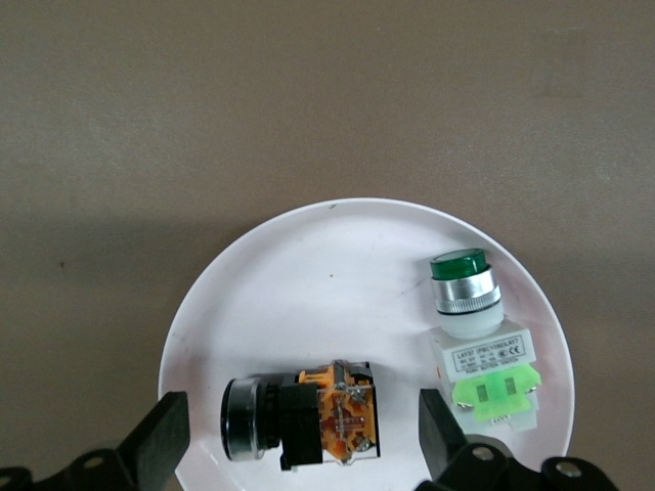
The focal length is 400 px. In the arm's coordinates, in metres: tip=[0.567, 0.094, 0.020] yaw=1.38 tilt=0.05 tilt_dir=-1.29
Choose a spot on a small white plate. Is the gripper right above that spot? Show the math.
Small white plate: at (325, 283)
Going straight down, the gripper lands at: (307, 394)
Gap right in the image ≈ 0.007 m
Gap up in the image ≈ 0.043 m
Image right, in the arm's axes = (cos(yaw), sin(yaw)) = (cos(1.38), sin(1.38)) = (0.190, 0.982)
Image up, in the arm's axes = (-sin(yaw), cos(yaw)) = (-0.982, 0.190)
Move = gap right · image right + gap up · image up = 0.007 · (0.190, 0.982) + 0.043 · (-0.982, 0.190) = (-0.041, 0.015) m
Goal = tip + move = (0.567, 0.094) + (-0.041, 0.015) = (0.526, 0.109) m
Length of the move = √((-0.041)² + 0.015²) = 0.044 m
Lined up (within 0.02 m)? 0.044 ≥ 0.02, so no
